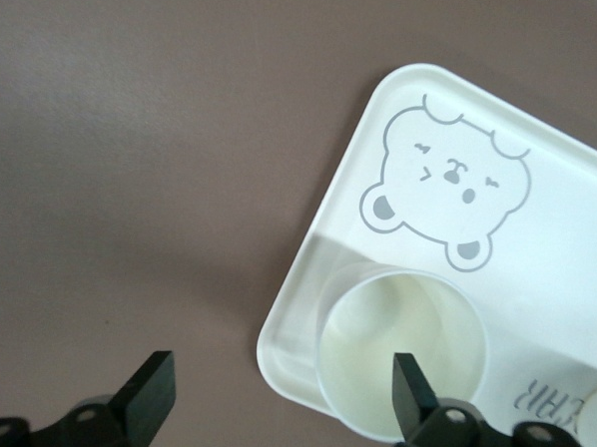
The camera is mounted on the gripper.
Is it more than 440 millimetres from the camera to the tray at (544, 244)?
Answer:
no
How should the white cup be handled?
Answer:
gently, keeping it upright
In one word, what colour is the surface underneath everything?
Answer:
Brown
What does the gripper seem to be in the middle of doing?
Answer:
picking up or placing a cup
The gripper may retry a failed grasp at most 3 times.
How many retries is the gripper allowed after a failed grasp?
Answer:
at most 3 retries
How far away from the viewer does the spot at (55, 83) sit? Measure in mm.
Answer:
232 millimetres
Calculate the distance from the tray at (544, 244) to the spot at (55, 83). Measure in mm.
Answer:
321 millimetres
